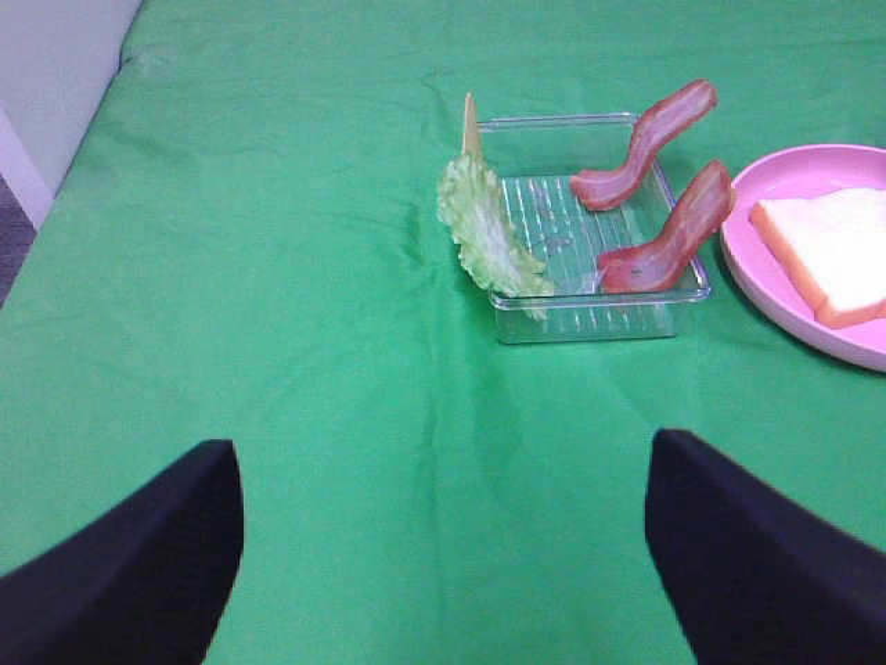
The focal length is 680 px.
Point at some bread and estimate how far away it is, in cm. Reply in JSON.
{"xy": [825, 238], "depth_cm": 47.2}
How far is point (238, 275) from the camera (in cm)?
49.5
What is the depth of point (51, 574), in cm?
7.7
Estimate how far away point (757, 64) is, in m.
0.676
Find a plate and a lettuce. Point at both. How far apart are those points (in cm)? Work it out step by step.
Plate: at (805, 172), depth ~ 53.6 cm
Lettuce: at (493, 256), depth ~ 42.4 cm
Gap across the image ~ 26.1 cm
Depth gap = 53.6 - 42.4 = 11.2 cm
Total distance = sqrt(gap across the image**2 + depth gap**2) = sqrt(26.1**2 + 11.2**2) = 28.4 cm
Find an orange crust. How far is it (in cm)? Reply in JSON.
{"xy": [800, 277], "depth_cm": 46.6}
